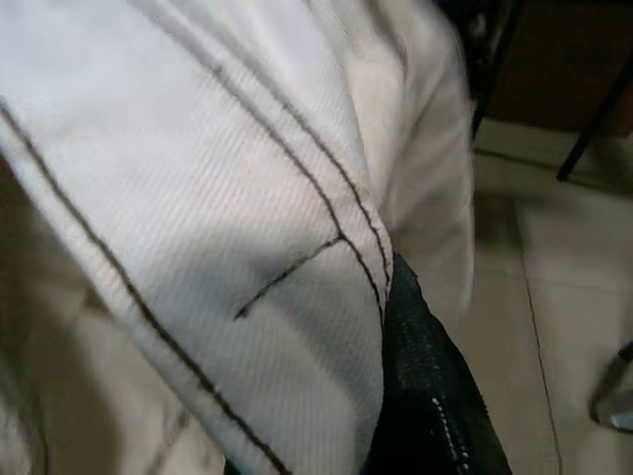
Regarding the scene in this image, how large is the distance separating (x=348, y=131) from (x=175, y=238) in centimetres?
3.5

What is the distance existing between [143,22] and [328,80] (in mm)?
35

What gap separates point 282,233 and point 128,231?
2.3 cm

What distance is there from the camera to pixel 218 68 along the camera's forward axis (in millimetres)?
68

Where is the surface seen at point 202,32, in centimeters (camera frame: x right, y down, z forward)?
(-2.0, -3.5, 7.1)

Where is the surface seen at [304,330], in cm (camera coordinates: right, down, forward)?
(-0.2, 1.5, 5.7)

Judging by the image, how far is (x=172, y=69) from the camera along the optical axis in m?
0.068

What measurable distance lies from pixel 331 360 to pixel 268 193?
0.027 meters

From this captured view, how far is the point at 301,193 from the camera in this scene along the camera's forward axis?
0.063 m

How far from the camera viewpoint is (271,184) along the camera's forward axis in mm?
63

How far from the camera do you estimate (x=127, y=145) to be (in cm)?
6.3

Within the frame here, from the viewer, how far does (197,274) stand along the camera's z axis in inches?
2.27

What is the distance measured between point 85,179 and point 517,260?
1.128m

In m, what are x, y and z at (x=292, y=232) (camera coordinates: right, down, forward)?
(-0.004, 0.001, 0.060)

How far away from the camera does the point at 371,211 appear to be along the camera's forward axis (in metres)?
0.066

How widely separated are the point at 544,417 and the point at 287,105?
98.0 centimetres

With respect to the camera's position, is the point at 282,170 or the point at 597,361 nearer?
the point at 282,170

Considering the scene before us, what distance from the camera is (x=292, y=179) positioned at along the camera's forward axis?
0.063 m

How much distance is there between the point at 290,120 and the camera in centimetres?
6.7

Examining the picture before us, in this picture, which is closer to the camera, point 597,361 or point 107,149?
point 107,149
